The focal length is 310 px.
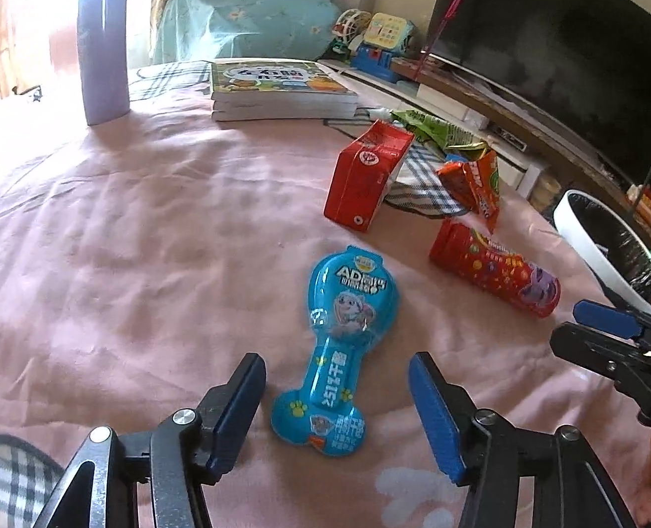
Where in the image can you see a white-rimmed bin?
(608, 251)

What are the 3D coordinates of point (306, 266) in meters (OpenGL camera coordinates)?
(-0.010, -0.001, -0.163)

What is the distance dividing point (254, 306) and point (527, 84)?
52.59 inches

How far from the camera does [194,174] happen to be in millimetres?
204

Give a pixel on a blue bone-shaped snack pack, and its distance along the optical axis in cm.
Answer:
(337,346), 12.3 cm

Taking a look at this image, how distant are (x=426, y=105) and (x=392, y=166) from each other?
115.6cm

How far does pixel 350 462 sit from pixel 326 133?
27.1 cm

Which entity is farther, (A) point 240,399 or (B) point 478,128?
(B) point 478,128

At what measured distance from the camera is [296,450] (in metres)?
0.100

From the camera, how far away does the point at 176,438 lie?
2.41 inches

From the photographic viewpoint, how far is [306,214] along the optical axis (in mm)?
193

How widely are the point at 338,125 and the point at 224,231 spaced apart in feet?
0.636

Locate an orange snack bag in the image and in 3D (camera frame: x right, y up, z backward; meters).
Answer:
(474,186), at (0.112, 0.060, -0.210)

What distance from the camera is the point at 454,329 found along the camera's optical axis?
151 millimetres

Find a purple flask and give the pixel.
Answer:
[103, 52]

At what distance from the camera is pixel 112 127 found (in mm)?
251

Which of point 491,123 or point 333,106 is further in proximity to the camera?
point 491,123

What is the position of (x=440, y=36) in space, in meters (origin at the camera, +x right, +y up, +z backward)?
(0.507, 1.041, -1.036)

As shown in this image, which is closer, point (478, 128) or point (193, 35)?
point (478, 128)

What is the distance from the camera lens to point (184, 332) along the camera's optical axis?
12.6 cm

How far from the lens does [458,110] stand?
101.7 cm

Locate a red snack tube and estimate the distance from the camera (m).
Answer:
(496, 268), 0.161 m
